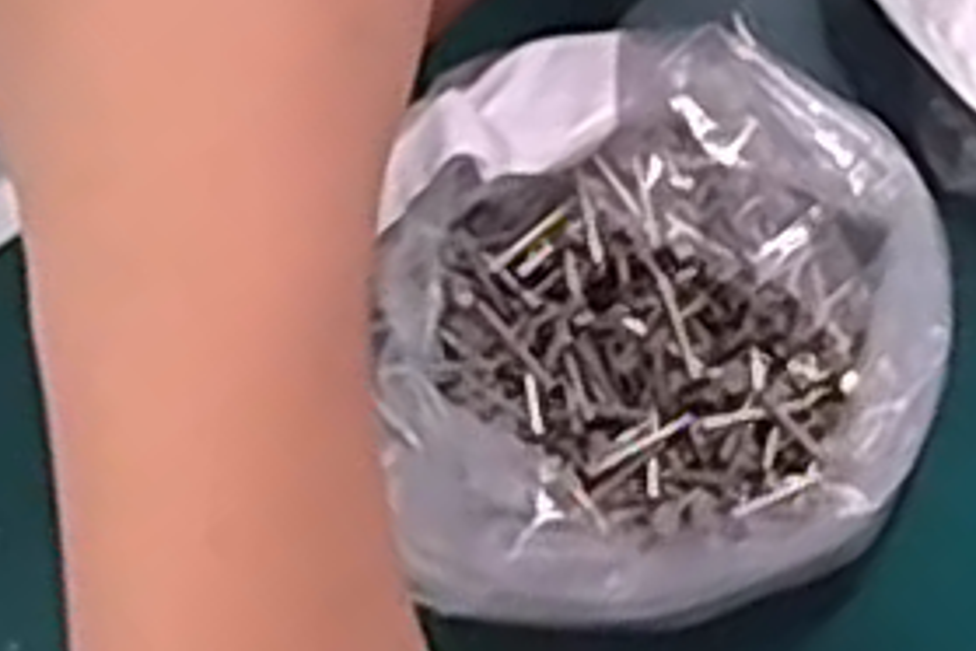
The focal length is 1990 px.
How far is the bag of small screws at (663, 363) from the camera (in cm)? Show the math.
Opposite edges: (671, 31), (671, 630)
Physical size ≈ 10.4 cm
Size in pixels = 630 - 31 = 599 px
Distance from the camera = focal length * physical size / size in pixels = 1990 * 10.4 / 599 = 34.6 cm
